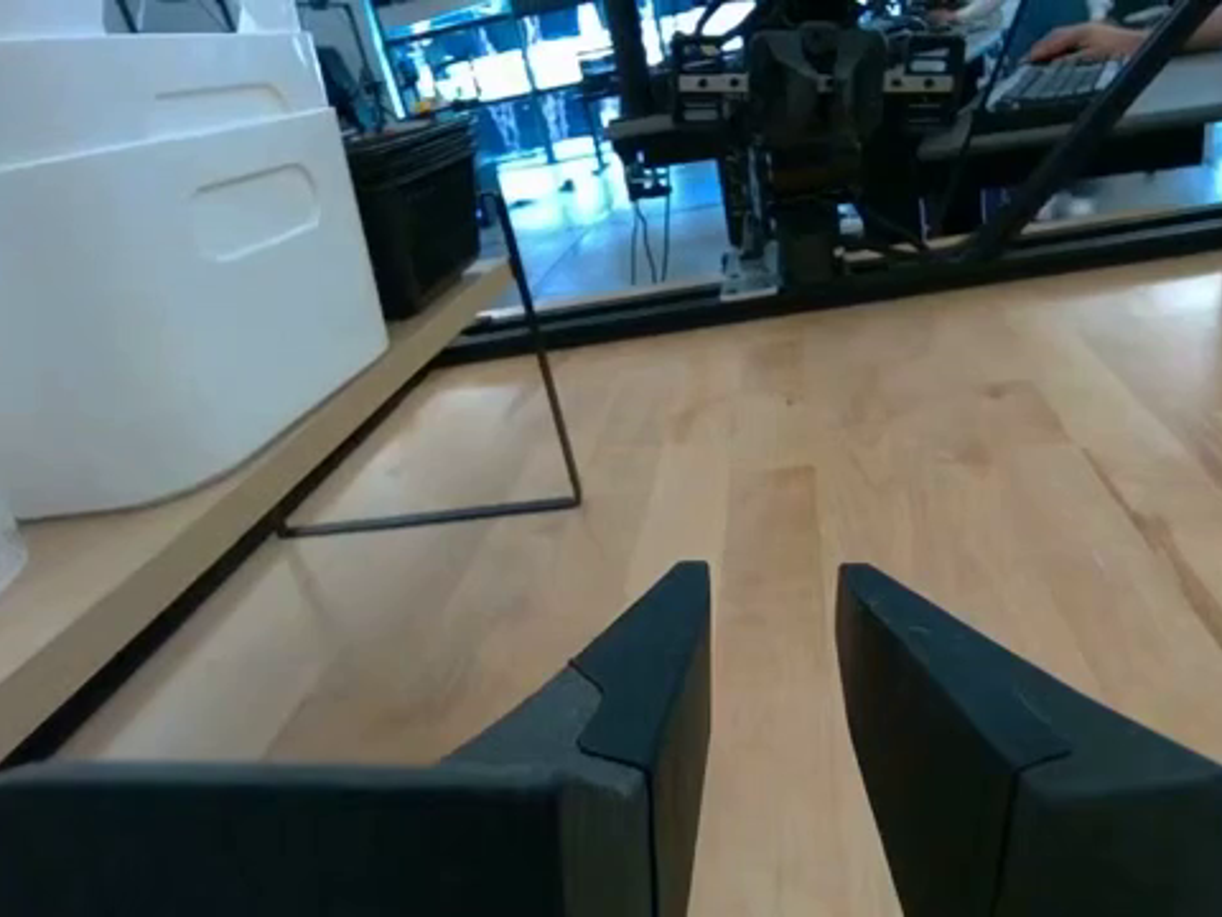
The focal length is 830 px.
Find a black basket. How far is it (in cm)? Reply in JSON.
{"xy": [411, 161], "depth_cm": 32.9}
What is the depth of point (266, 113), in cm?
23.6
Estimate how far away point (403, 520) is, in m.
0.51
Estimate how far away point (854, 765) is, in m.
0.28
